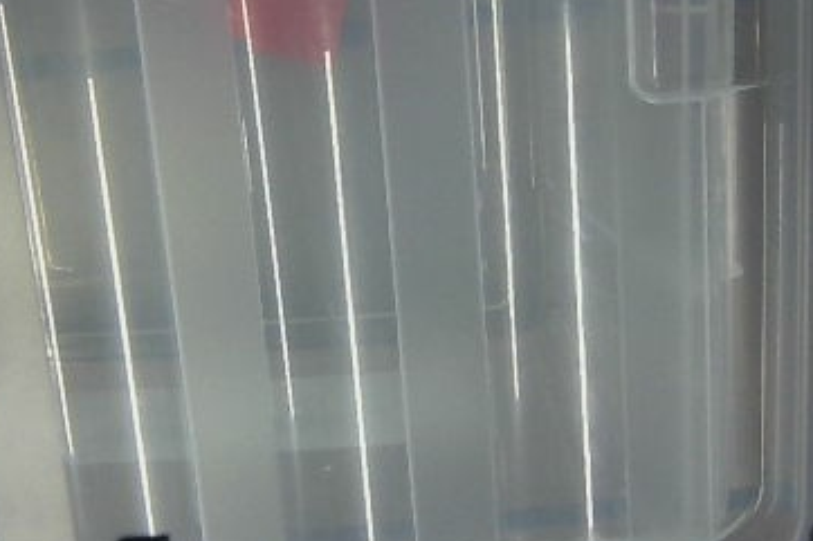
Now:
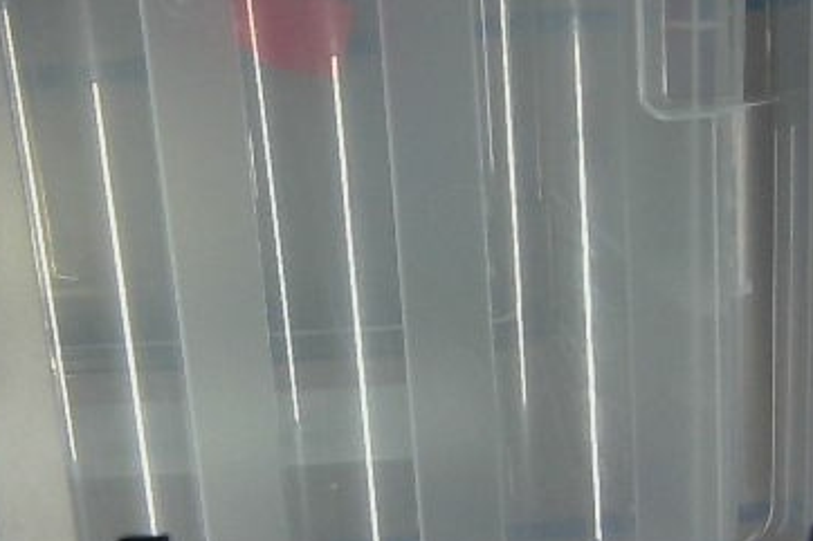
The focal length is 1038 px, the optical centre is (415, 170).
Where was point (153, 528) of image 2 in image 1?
[150, 513]
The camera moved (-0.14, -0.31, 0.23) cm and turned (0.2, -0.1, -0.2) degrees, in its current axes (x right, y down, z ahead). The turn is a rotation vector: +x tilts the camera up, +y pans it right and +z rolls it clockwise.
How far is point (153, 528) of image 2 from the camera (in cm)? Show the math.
Match in image 1: (150, 513)
Lens distortion: small
Corrected for the turn = (150, 513) rotated by (-0.2, 0.1, 0.2) degrees = (150, 516)
Disparity in y = 516 - 528 = -12 px
Pixels from centre = 516 - 170 = 346 px
Depth = (focal length * move down - pixels from centre * move ahead) / disparity = (1038 * (-0.31) - 346 * 0.23) / (-12) = (-321.78 - 79.58) / (-12) = -401.36 / (-12) = 33.4 cm
